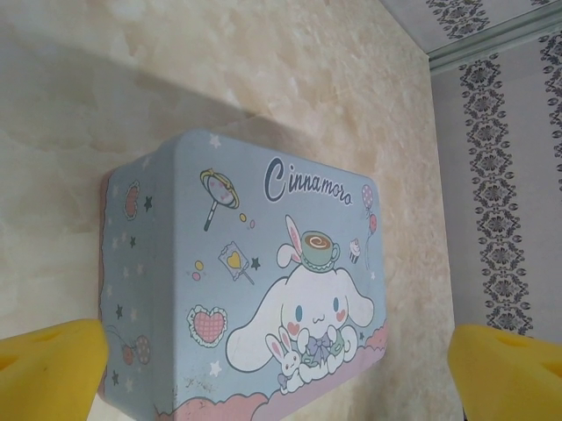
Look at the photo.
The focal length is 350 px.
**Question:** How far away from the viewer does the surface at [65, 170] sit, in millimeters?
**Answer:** 170mm

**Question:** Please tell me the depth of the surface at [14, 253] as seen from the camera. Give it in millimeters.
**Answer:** 151mm

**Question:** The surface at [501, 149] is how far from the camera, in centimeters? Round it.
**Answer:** 65cm

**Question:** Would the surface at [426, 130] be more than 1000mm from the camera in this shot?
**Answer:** No

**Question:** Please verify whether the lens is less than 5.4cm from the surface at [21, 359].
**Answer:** No

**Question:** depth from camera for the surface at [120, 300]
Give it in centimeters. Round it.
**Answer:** 16cm

